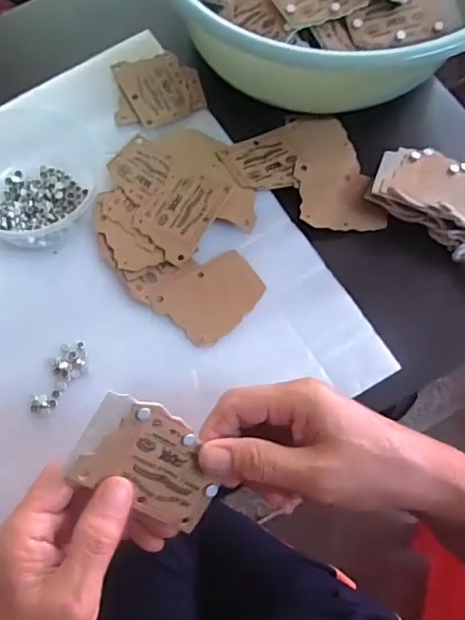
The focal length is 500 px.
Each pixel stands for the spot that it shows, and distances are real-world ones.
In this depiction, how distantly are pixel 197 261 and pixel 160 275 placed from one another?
0.03m

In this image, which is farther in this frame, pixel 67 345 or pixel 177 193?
pixel 177 193

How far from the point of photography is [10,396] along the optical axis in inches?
13.41

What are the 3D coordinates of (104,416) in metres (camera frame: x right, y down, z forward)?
(-0.066, 0.055, 0.244)

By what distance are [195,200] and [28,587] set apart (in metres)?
0.30

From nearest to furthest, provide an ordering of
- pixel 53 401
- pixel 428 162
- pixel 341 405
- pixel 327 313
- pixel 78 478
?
pixel 78 478
pixel 341 405
pixel 53 401
pixel 327 313
pixel 428 162

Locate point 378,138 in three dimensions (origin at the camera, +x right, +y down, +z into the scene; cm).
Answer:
(11.9, -14.0, 46.2)

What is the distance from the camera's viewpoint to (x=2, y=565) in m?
0.22

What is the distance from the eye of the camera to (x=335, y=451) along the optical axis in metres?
0.25

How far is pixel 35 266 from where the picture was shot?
0.38 metres

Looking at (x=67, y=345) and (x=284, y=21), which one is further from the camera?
(x=284, y=21)

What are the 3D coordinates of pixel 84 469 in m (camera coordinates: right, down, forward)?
(-0.077, 0.083, 0.242)

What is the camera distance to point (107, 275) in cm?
38.0

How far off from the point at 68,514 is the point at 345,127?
38.7 centimetres

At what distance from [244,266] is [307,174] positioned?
98 millimetres

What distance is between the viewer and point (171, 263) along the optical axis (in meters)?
0.39

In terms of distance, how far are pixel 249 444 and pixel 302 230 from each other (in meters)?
0.20

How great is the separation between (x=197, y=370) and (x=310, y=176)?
0.611 feet

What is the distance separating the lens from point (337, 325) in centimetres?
38.2

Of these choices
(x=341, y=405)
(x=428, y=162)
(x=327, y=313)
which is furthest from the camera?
(x=428, y=162)

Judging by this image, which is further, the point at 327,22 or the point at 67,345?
the point at 327,22

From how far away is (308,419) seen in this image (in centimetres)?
26.4

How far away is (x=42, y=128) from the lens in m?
0.43
